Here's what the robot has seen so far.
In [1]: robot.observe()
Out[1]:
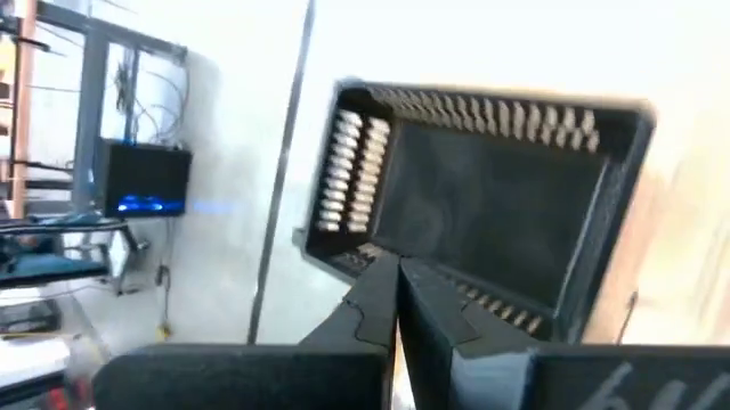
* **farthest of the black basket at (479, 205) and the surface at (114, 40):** the surface at (114, 40)
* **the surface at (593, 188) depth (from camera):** 25.5 cm
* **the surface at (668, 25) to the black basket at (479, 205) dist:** 19.5 cm
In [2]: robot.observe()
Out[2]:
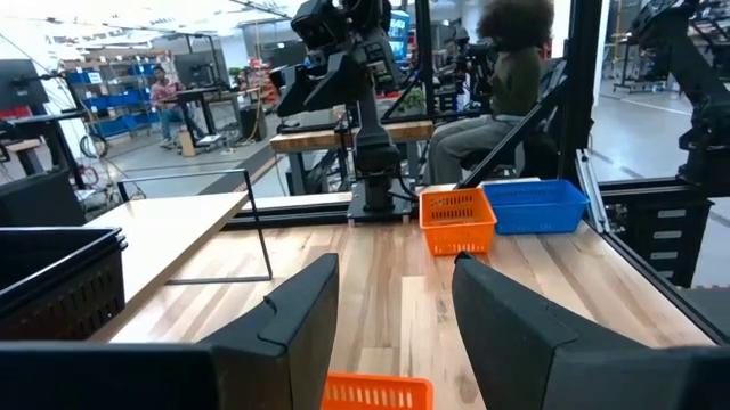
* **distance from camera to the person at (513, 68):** 164.7 cm
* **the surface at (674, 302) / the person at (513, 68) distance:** 145.2 cm
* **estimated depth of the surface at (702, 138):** 64.1 cm
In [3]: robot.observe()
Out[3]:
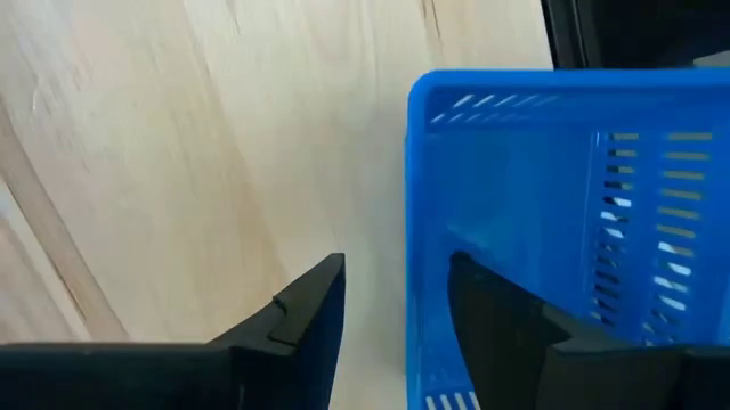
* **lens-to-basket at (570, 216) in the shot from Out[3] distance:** 18.3 cm
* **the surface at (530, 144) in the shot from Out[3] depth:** 17.2 cm
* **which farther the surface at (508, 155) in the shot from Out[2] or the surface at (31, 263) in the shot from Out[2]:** the surface at (508, 155) in the shot from Out[2]
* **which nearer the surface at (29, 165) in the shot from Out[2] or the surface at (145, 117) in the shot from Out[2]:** the surface at (29, 165) in the shot from Out[2]
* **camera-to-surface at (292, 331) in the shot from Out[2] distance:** 6.1 cm
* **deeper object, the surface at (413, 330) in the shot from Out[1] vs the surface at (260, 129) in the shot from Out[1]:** the surface at (260, 129) in the shot from Out[1]
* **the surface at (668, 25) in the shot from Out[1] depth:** 27.8 cm
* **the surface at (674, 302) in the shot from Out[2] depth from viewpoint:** 43.0 cm
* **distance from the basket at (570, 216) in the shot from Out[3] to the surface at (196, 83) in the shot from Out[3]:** 18.4 cm
